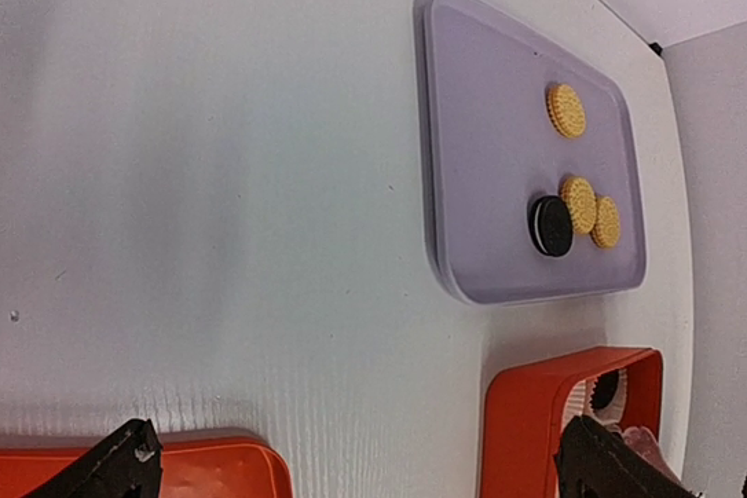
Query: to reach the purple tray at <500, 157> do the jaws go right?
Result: Yes.
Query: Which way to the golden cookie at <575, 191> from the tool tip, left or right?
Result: That's right.
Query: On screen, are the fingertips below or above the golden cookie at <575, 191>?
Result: The fingertips appear below the golden cookie at <575, 191> in the photo.
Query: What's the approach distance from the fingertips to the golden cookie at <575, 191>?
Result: 26.8 cm.
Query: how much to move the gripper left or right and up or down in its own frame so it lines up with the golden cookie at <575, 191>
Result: Move the gripper 17.7 cm to the right and 4.9 cm down.
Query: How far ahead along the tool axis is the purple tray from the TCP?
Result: That'd be 24.5 cm.
